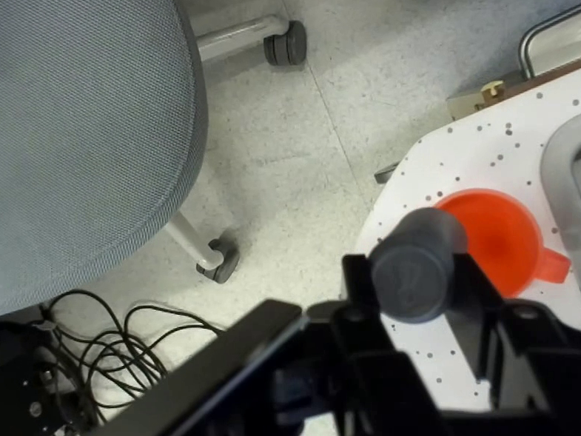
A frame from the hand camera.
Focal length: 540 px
### Is the spot at pixel (x=210, y=279) more distant from the camera than 50 centimetres? Write 1 for yes and 0 for no.
1

### Has the spot at pixel (x=30, y=294) got more than 90 centimetres of space between it and the camera? Write 1 for yes and 0 for no.
0

### Give me the direct distance from the spot at pixel (x=574, y=307) to the spot at pixel (x=210, y=279). [centimeters]
about 75.1 centimetres

### Which sits in front relative to the camera, the spot at pixel (x=438, y=76) or the spot at pixel (x=574, y=307)?
the spot at pixel (x=574, y=307)

### For this image, determine the depth of the spot at pixel (x=218, y=312). [centimeters]
about 98.3 centimetres

### How far into the scene is the spot at pixel (x=398, y=2), counting from the camera? [centimeters]
about 78.7 centimetres

### Along the viewing direction, how far away is the spot at pixel (x=363, y=38)? [centimeters]
about 81.1 centimetres

